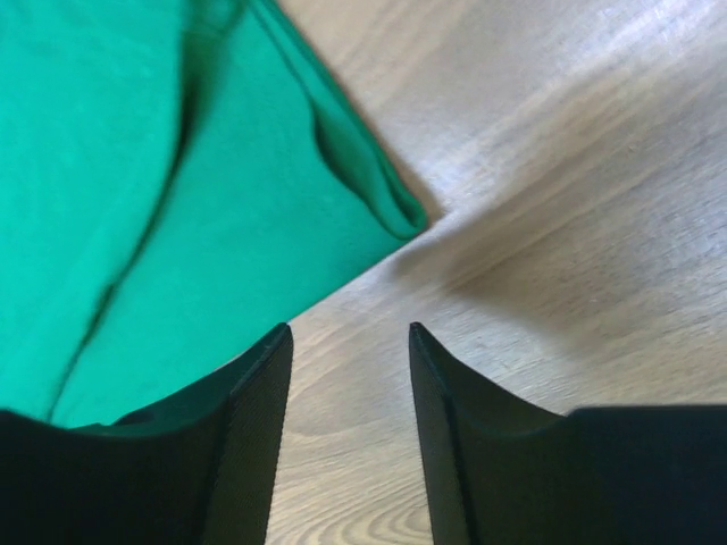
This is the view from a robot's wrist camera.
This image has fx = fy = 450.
Would the gripper still be short of the green cloth at pixel x=195, y=187 after advancing 13 cm in the direction it points? Reply YES or NO.
Answer: NO
How far sideways must you move the gripper to be aligned with the green cloth at pixel x=195, y=187 (centimeters)? Leave out the unit. Positive means right.
Answer: -7.1
